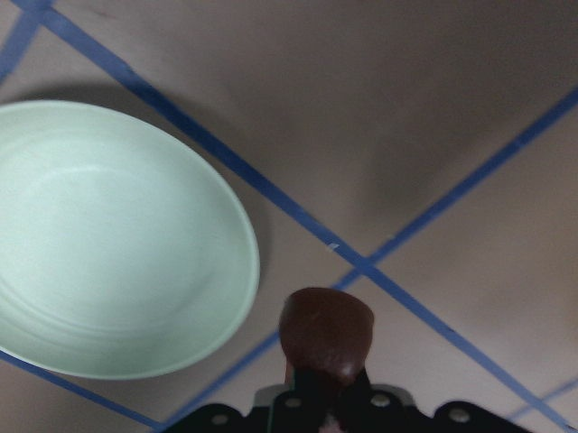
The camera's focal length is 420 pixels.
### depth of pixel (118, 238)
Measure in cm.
It's about 26.5 cm away.

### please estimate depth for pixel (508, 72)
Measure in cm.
About 22.8 cm from the camera.

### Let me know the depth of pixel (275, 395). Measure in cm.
Depth: 12.1 cm.

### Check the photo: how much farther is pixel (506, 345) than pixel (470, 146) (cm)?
Around 8.8 cm deeper.

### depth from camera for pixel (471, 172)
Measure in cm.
Its depth is about 25.7 cm.

